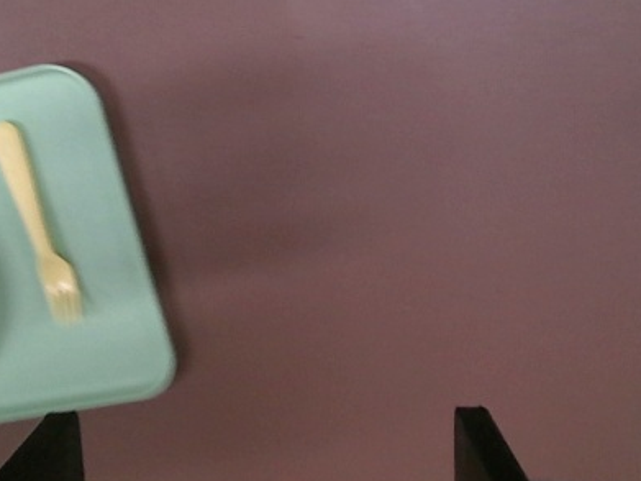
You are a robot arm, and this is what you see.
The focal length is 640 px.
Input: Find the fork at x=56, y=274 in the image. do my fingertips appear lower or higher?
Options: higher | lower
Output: lower
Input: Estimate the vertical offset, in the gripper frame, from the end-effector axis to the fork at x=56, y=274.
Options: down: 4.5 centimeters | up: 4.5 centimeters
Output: down: 4.5 centimeters
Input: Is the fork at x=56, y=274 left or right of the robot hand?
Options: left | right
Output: left
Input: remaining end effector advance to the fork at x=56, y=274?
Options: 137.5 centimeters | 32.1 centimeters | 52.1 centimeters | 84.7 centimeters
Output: 32.1 centimeters
